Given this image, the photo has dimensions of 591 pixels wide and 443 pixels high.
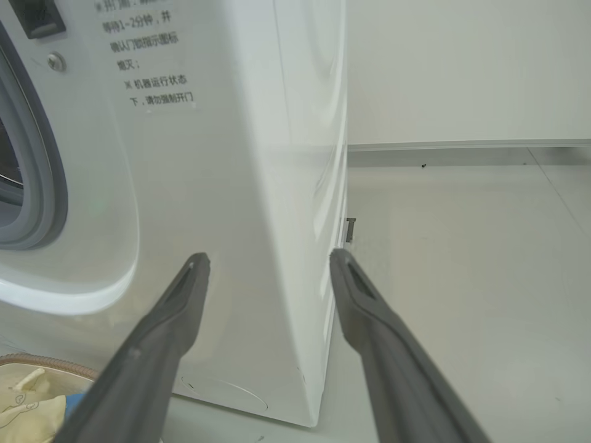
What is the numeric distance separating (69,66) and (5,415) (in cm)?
36.2

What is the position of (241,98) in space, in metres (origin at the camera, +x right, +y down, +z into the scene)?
(-0.020, -0.046, 0.113)

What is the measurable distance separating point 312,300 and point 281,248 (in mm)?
119

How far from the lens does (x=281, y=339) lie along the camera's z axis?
22.3cm

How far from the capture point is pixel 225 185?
13.8 cm

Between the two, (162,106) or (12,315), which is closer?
(162,106)

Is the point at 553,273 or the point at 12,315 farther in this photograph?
the point at 553,273

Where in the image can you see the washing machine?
(222,185)

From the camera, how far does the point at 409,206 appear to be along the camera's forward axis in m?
0.70

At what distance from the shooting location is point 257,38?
0.12 m

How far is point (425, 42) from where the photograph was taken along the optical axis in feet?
1.99

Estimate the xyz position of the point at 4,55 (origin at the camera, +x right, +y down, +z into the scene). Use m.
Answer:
(-0.144, -0.083, 0.135)

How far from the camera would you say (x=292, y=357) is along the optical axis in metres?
0.24

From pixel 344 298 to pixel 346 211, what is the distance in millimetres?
597

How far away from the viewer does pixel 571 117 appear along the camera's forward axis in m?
0.66

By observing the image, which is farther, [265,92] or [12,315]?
[12,315]

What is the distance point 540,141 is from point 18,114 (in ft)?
2.93

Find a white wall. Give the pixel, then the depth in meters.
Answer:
(462,61), 0.622 meters

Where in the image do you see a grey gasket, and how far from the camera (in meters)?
(40,185), 0.190 meters

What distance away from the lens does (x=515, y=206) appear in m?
0.66
